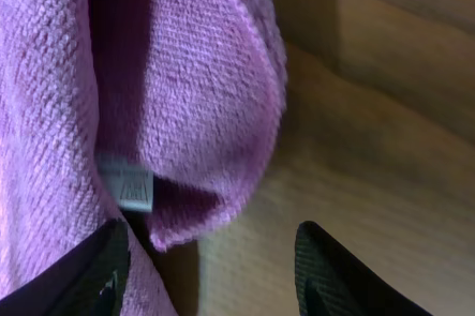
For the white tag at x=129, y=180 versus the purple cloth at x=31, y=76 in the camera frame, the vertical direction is down.
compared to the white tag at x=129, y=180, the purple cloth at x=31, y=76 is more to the left in this shot.
